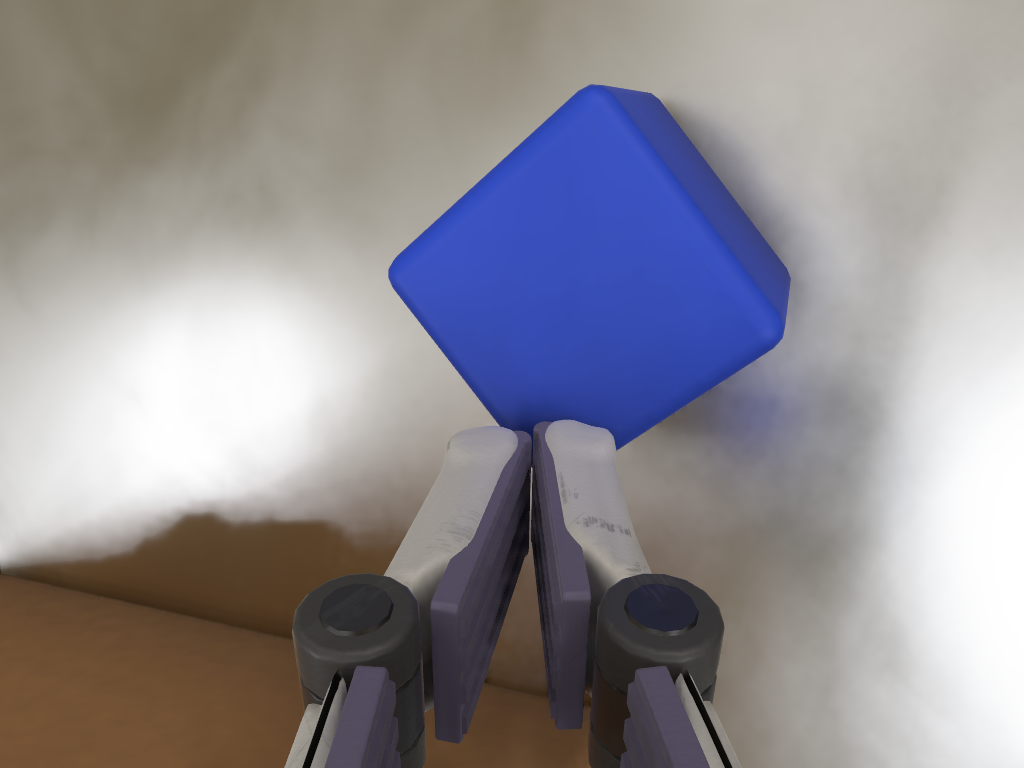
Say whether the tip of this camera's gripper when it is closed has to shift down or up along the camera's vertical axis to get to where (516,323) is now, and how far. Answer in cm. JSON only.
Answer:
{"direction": "up", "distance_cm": 3.3}

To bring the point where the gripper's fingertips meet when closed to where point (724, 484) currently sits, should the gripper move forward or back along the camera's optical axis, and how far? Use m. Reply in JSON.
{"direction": "forward", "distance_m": 0.051}

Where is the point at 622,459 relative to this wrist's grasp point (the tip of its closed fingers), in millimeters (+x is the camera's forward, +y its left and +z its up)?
(58, -25, 6)

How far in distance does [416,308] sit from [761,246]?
0.214 ft

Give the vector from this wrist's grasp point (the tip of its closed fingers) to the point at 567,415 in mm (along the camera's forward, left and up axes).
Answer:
(6, -9, 18)

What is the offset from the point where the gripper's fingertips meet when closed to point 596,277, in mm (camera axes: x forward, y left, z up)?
(-2, -13, 40)

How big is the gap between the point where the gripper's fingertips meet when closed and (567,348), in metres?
0.031

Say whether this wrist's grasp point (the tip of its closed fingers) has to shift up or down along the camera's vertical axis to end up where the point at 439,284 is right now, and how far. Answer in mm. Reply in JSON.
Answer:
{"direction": "up", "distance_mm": 40}

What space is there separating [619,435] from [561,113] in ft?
0.171

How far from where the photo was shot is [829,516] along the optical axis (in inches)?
7.00

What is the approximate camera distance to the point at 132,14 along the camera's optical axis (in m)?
0.220

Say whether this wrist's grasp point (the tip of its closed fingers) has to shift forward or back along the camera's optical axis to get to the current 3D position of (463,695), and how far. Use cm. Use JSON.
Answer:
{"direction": "back", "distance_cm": 2.7}

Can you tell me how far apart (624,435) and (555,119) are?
0.052m

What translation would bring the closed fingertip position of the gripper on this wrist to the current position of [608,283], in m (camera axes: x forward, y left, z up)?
(-0.002, -0.015, 0.039)

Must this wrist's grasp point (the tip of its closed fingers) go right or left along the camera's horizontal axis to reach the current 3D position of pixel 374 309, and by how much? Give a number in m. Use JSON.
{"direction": "left", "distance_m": 0.034}

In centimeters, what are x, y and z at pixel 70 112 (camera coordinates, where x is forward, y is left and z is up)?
(23.4, 12.3, 7.6)

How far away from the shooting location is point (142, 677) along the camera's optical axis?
0.713ft

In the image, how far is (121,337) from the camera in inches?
9.56

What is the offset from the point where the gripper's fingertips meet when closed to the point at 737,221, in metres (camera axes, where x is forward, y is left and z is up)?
(0.016, -0.040, 0.053)

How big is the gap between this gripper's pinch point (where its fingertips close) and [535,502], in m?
0.006
